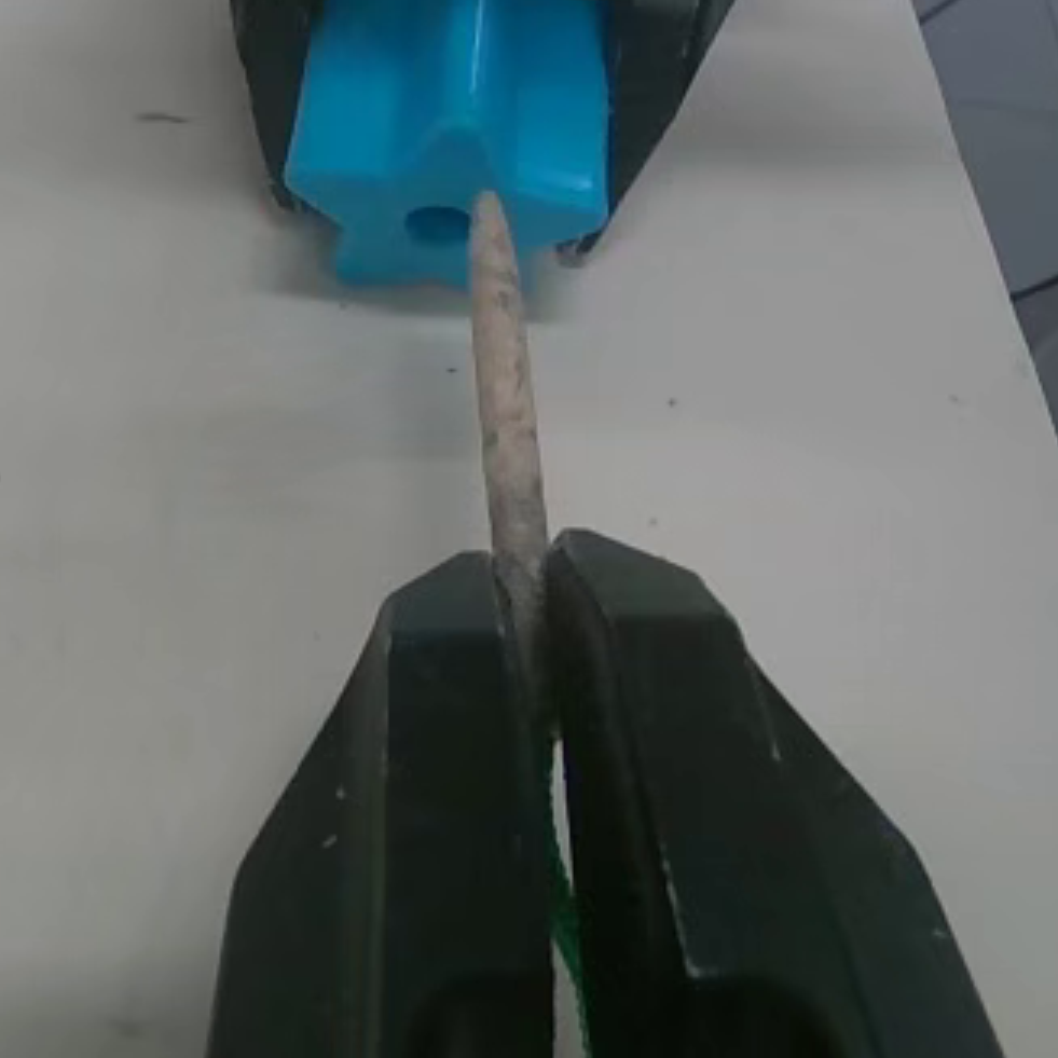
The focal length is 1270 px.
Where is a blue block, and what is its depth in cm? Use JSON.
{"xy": [454, 85], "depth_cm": 12.6}
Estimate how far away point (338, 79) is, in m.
0.136
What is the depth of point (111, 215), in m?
0.148
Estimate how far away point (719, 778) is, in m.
0.068
